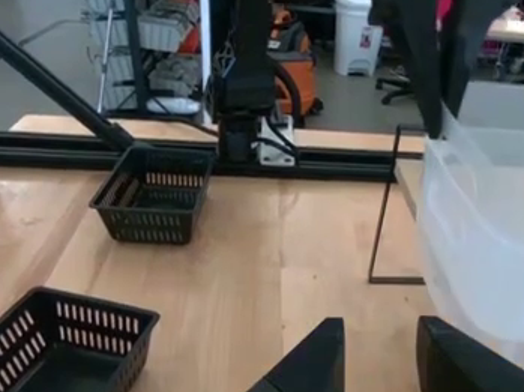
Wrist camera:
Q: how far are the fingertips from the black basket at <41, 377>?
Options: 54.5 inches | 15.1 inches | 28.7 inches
15.1 inches
